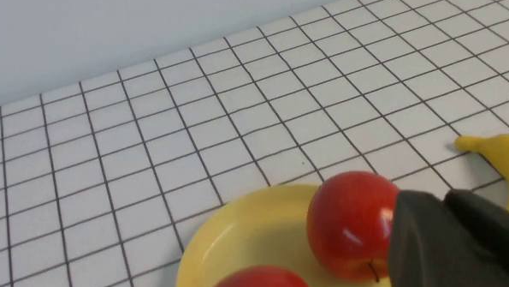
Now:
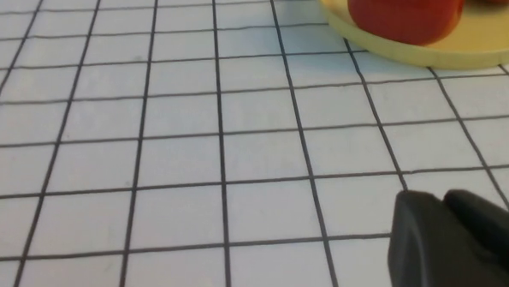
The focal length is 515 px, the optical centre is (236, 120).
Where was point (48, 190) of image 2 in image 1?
out of view
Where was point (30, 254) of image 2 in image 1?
out of view
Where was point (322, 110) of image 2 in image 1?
out of view
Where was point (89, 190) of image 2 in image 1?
out of view
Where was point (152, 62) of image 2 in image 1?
out of view
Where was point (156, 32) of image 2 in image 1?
out of view
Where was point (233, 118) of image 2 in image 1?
out of view
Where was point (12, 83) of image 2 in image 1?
out of view
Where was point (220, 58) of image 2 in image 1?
out of view
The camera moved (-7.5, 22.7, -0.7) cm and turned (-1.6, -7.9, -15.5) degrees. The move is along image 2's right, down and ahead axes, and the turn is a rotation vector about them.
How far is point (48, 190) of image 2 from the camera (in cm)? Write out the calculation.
In image 1: out of view, so can't triangulate
Depth ≈ 27.8 cm
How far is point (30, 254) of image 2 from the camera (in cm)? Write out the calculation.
In image 1: out of view, so can't triangulate
Depth ≈ 24.9 cm
